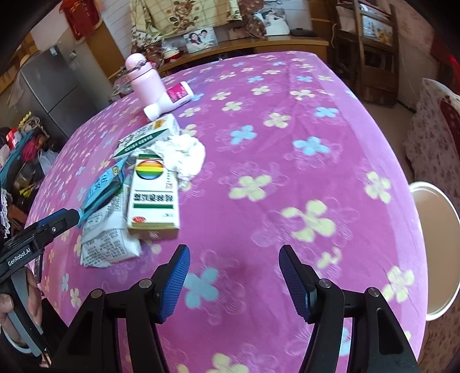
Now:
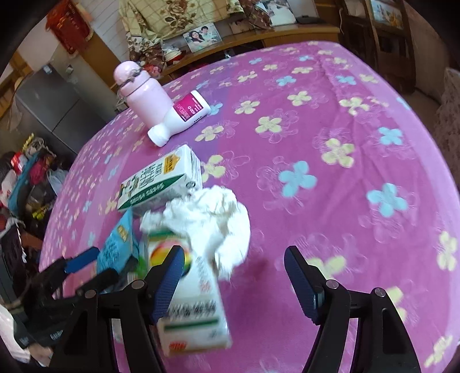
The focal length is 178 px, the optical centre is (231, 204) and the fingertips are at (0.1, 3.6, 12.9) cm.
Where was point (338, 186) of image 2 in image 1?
[271, 137]
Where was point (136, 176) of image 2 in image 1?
[132, 134]
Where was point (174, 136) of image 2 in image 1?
[163, 114]
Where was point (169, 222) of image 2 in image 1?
[153, 149]
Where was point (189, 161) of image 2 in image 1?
[172, 123]
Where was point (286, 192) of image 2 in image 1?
[234, 141]
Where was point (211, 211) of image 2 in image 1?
[182, 150]
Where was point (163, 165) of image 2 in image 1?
[153, 125]
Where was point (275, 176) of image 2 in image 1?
[228, 134]
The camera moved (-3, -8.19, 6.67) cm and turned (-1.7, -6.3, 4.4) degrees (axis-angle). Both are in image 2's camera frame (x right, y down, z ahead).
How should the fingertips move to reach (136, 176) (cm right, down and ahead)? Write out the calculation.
Same point in image 1: (132, 134)
Lens distortion: too large to triangulate
Estimated depth ≈ 20.7 cm
Right of the camera ≈ -12.4 cm
Down from the camera ≈ -3.7 cm
Offset = (right, down, depth) - fingertips = (-12.4, -3.7, 20.7) - (0.1, 3.6, 12.9) = (-12.5, -7.3, 7.8) cm
Between the fingers? no
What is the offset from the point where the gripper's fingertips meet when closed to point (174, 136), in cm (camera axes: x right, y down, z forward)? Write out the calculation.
Same point in image 1: (163, 114)
Lens distortion: too large to triangulate
Estimated depth ≈ 28.9 cm
Right of the camera ≈ -10.2 cm
Down from the camera ≈ -12.1 cm
Offset = (right, down, depth) - fingertips = (-10.2, -12.1, 28.9) - (0.1, 3.6, 12.9) = (-10.3, -15.7, 16.0) cm
Between the fingers? no
